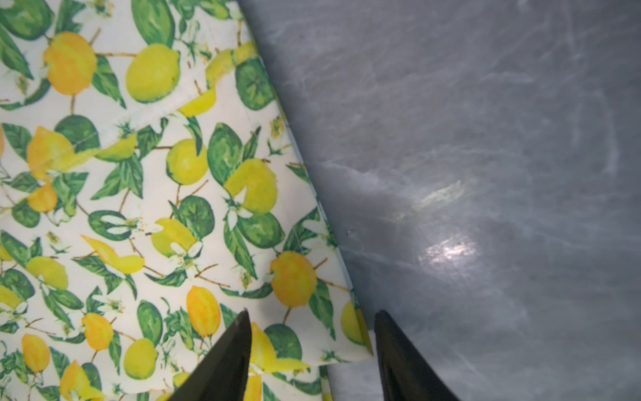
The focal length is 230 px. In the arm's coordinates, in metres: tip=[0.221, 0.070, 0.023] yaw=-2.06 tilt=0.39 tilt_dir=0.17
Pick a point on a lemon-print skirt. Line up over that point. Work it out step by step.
Lemon-print skirt: pixel (165, 227)
Spot straight below the gripper: (312, 315)
Offset right in the image ≈ -0.074 m
Offset up in the image ≈ 0.033 m
Image right, in the arm's axes = (cos(yaw), sin(yaw)) = (cos(-2.06), sin(-2.06)) = (-0.470, -0.883)
Image up, in the arm's axes = (-sin(yaw), cos(yaw)) = (0.883, -0.470)
Move = offset right * image right + offset up * image up = -0.074 * (-0.470, -0.883) + 0.033 * (0.883, -0.470) = (0.064, 0.050) m
Goal = tip + move = (0.221, 0.070) + (0.064, 0.050) = (0.285, 0.120) m
Length of the move = sqrt(0.064^2 + 0.050^2) = 0.081 m
Lined up already (within 0.02 m)? 0.081 >= 0.02, so no
